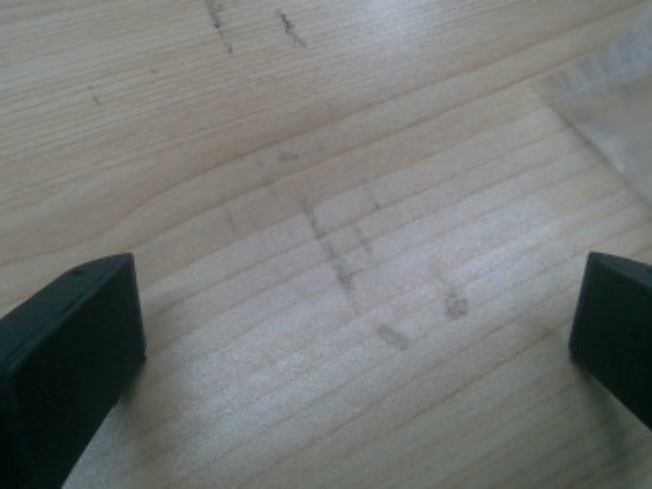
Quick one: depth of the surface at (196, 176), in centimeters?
12.0cm
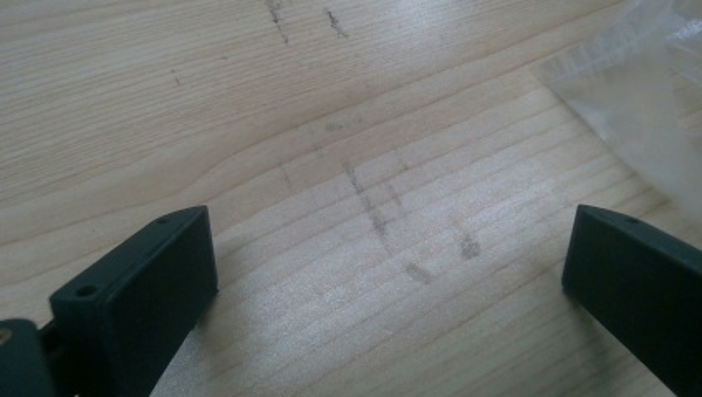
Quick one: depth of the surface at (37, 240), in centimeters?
10.6cm
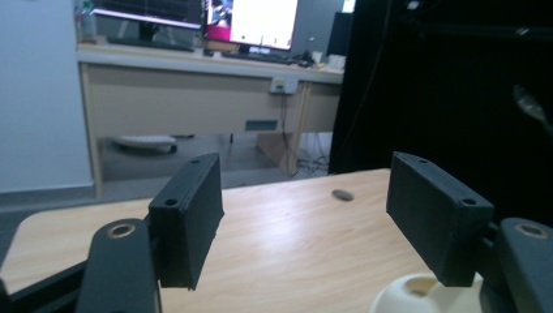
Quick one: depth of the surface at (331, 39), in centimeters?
229.2cm
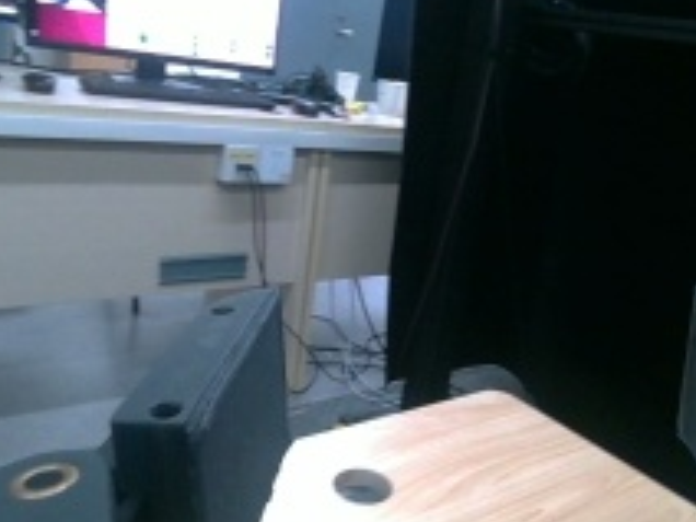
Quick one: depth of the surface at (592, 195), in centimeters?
146.3cm
